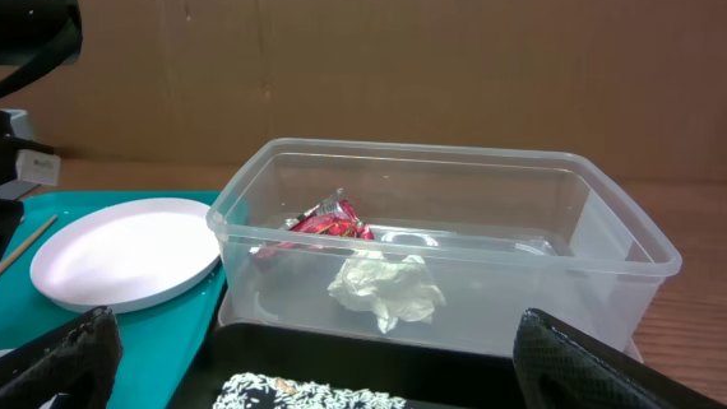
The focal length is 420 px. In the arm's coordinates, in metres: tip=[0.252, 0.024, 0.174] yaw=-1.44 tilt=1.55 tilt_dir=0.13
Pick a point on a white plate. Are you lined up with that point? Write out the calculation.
White plate: pixel (124, 260)
Where the gripper would land if lowered straight down: below the picture
Offset right in the picture ~ -0.198 m
Offset up in the picture ~ 0.267 m
Picture right, in the arm's axes = (cos(yaw), sin(yaw)) = (cos(-1.44), sin(-1.44)) = (0.130, -0.991)
Picture up, in the arm's axes = (-sin(yaw), cos(yaw)) = (0.991, 0.130)
Move = offset right * picture right + offset up * picture up = -0.198 * (0.130, -0.991) + 0.267 * (0.991, 0.130) = (0.239, 0.231) m
Target = tip + move = (0.252, 0.024) + (0.239, 0.231) = (0.491, 0.255) m
Distance to move = sqrt(0.239**2 + 0.231**2) = 0.332 m
Lined up (within 0.02 m)? 0.332 >= 0.02, so no
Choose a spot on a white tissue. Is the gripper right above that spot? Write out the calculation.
White tissue: pixel (388, 288)
Where the gripper would land if lowered straight down: below the picture
Offset right in the picture ~ 0.048 m
Offset up in the picture ~ 0.161 m
Picture right, in the arm's axes = (cos(yaw), sin(yaw)) = (cos(-1.44), sin(-1.44)) = (0.130, -0.991)
Picture up, in the arm's axes = (-sin(yaw), cos(yaw)) = (0.991, 0.130)
Move = offset right * picture right + offset up * picture up = 0.048 * (0.130, -0.991) + 0.161 * (0.991, 0.130) = (0.166, -0.027) m
Target = tip + move = (0.252, 0.024) + (0.166, -0.027) = (0.418, -0.003) m
Distance to move = sqrt(0.166**2 + (-0.027)**2) = 0.168 m
Lined up (within 0.02 m)? 0.168 >= 0.02, so no
